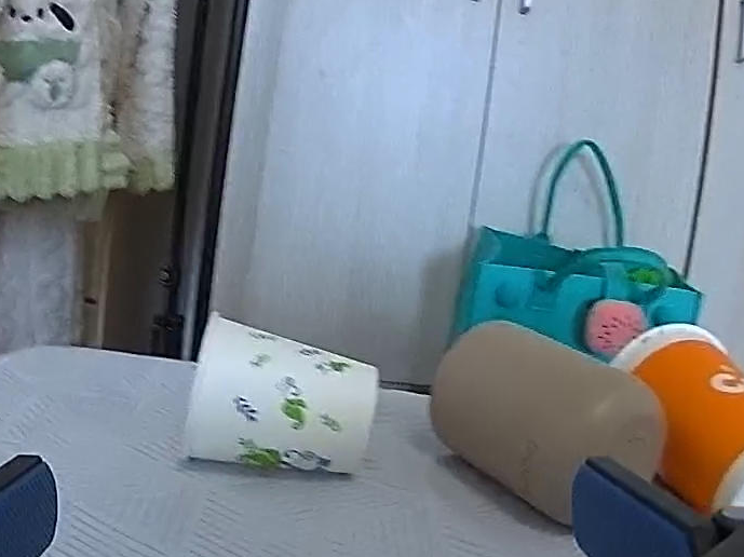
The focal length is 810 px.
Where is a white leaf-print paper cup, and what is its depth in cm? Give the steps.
Pixel: (274, 401)
Endpoints: (193, 384), (372, 420)
Span in the image = sqrt((372 - 193)^2 + (420 - 384)^2) = 183 px
Real span ≈ 8.0 cm
Depth = focal length * real span / span in the image = 810 * 8.0 / 183 = 35.4 cm
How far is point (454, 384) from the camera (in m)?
0.390
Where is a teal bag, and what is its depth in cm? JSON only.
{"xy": [532, 284], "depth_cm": 90.5}
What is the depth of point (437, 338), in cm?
111.4
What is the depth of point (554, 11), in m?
1.043
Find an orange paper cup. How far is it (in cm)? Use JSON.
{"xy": [730, 449], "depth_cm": 33.8}
